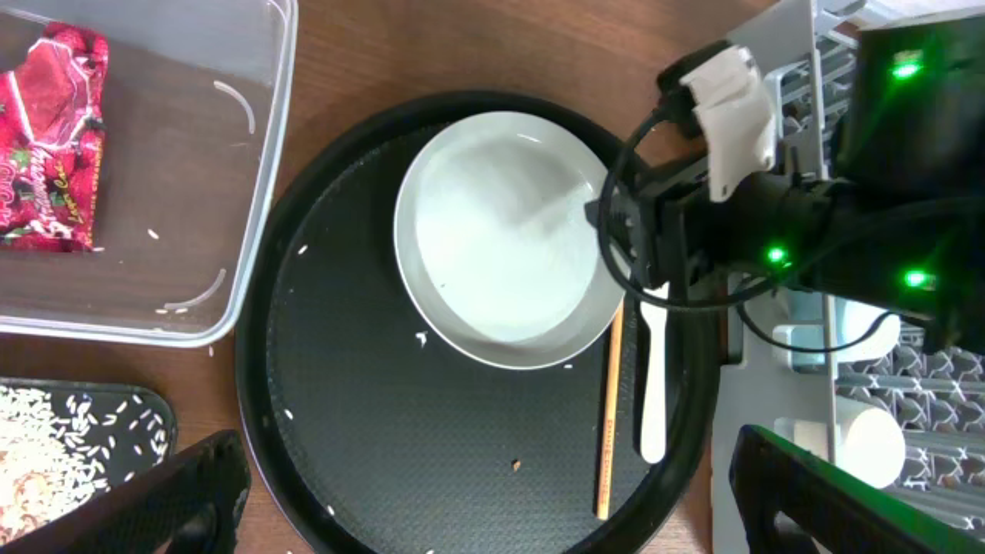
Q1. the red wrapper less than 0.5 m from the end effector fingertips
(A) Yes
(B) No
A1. A

